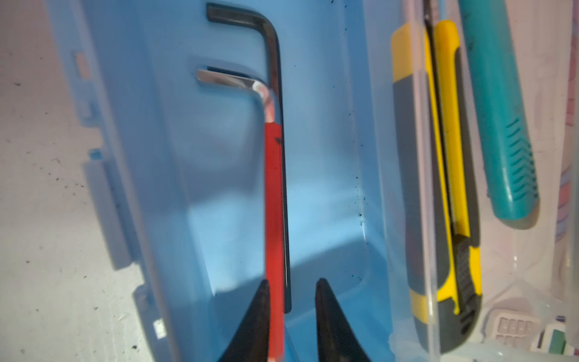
Does reaching the black hex key near column 238, row 19 mean moving the hand left or right? Answer: Left, as far as I can tell.
Please give the three-axis offset from the jaws to the red-sleeved hex key near column 274, row 204. Answer in meters. Answer: The fingertips need to go 0.009 m left, 0.020 m up and 0.041 m forward.
Gripper vs the black hex key near column 238, row 19 in the camera picture: move up or move down to point straight at it? Answer: Nudge it up.
Need depth of the black hex key near column 238, row 19 from the camera. Answer in meters. Answer: It's 0.129 m away.
